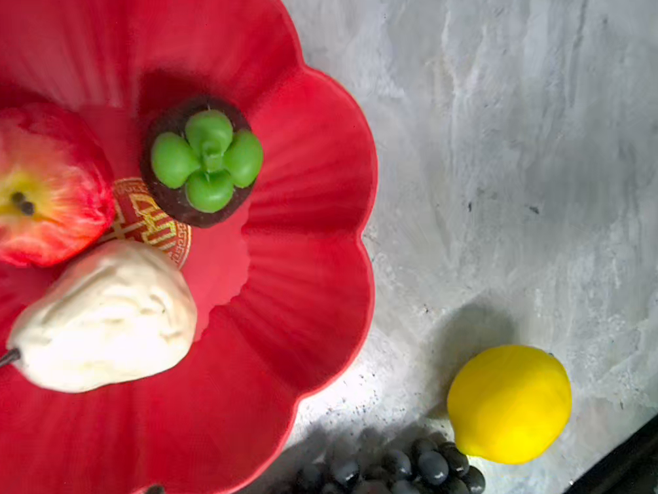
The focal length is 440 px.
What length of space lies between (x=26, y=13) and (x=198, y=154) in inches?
3.77

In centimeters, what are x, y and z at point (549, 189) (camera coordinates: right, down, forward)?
(16.4, -4.1, 36.8)

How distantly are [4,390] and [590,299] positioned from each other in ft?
1.37

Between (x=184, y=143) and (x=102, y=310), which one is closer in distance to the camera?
(x=102, y=310)

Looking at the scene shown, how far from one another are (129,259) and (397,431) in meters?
0.23

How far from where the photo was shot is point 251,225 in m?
0.26

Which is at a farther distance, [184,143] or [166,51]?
[166,51]

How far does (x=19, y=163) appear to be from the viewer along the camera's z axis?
0.15 metres

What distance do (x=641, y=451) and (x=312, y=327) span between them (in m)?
0.35

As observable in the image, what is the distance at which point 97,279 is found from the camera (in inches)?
6.66

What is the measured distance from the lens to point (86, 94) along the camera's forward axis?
0.708ft

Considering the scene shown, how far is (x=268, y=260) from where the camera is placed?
0.26m

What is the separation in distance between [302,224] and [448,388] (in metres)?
0.17

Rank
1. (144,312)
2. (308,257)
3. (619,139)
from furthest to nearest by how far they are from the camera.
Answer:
1. (619,139)
2. (308,257)
3. (144,312)

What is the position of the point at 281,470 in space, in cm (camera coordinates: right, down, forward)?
(-3.3, 13.6, 28.5)

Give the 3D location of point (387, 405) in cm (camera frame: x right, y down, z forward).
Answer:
(3.7, 10.4, 31.9)

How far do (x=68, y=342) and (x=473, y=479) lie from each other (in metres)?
0.27

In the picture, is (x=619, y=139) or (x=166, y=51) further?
(x=619, y=139)

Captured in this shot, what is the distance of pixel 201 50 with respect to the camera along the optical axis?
22.2 centimetres

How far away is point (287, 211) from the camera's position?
10.18 inches

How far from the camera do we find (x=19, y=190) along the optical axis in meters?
0.15

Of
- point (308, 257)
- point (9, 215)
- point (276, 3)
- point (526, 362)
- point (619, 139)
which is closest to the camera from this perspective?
point (9, 215)

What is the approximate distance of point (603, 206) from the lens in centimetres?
39.5
